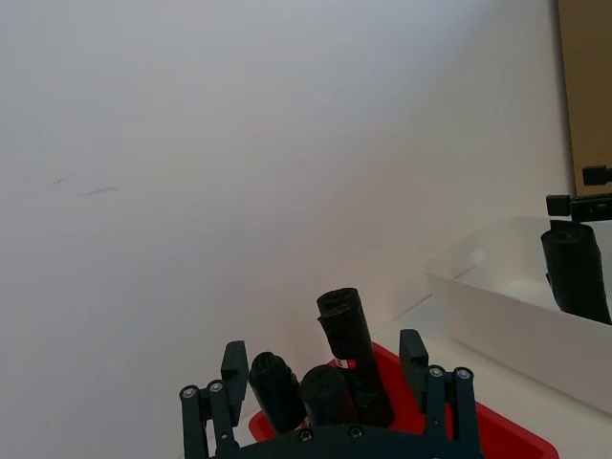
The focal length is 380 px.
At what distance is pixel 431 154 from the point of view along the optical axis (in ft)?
2.050

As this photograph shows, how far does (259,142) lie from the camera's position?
1.636ft

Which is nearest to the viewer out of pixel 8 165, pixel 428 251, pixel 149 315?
pixel 8 165

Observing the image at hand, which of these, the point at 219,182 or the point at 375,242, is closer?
the point at 219,182

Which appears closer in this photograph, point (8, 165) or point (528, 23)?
point (8, 165)

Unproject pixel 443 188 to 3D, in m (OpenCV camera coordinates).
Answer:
(0.231, -0.060, 0.642)

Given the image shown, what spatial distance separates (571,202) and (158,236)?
1.407 ft

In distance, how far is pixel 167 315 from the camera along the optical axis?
0.456 meters

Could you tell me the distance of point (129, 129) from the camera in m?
0.430

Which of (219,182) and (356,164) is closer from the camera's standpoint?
(219,182)

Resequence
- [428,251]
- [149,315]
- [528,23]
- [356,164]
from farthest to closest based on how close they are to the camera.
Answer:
[528,23], [428,251], [356,164], [149,315]

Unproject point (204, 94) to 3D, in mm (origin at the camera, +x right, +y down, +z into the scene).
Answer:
(-128, -160, 464)

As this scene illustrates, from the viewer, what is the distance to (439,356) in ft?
1.661

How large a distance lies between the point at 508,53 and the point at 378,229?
0.425 metres

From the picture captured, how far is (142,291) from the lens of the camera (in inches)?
17.42

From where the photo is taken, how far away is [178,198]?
1.499ft

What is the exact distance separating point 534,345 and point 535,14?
2.120 ft

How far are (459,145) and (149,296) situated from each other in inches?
21.34

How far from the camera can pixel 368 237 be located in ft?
1.910

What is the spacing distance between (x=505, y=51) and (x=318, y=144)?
1.401 feet

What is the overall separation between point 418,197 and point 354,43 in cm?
25.8

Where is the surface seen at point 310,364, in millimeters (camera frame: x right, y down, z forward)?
(3, 206, 550)

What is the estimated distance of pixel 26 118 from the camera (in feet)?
1.268
